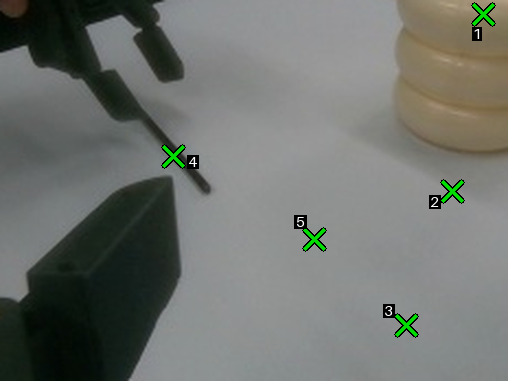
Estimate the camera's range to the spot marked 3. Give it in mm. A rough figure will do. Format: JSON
{"value_mm": 205}
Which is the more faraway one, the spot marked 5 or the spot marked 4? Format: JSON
{"value": "spot marked 4"}
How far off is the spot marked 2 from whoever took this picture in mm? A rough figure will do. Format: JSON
{"value_mm": 262}
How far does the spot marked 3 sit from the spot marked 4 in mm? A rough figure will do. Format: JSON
{"value_mm": 186}
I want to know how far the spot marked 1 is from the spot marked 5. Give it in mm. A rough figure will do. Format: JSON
{"value_mm": 144}
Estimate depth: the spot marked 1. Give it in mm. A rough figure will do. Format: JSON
{"value_mm": 226}
